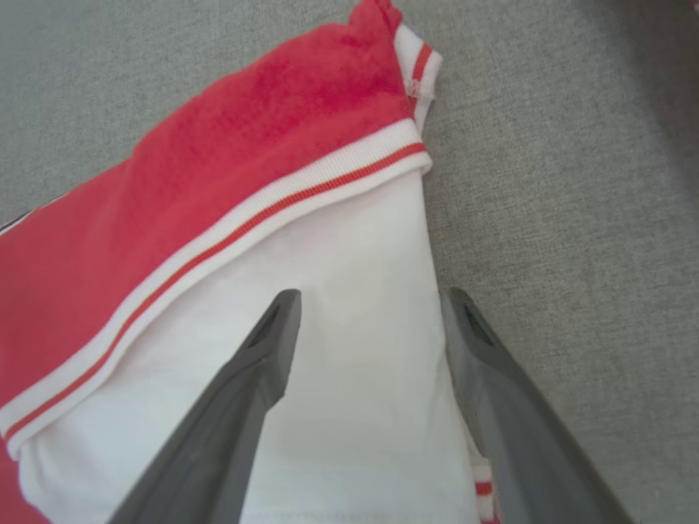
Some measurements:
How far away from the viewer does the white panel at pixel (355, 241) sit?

11.0 cm

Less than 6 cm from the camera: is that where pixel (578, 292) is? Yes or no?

No

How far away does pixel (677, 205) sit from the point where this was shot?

9.4 cm

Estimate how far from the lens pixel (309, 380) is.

10.6 cm

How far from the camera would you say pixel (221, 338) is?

11.4 cm

